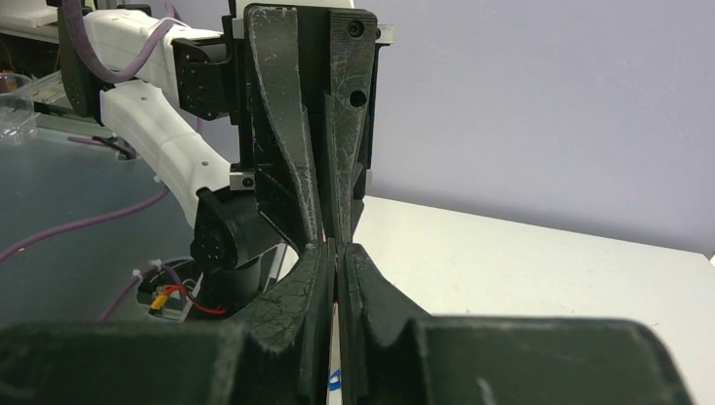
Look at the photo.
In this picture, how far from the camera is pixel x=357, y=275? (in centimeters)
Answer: About 11.4 centimeters.
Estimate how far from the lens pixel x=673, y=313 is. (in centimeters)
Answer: Around 60.8 centimeters.
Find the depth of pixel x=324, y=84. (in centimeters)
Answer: 20.1 centimeters, roughly.
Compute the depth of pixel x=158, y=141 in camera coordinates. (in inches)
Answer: Approximately 16.9 inches.
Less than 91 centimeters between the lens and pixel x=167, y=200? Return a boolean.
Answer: true
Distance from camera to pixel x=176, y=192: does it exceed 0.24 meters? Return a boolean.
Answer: true
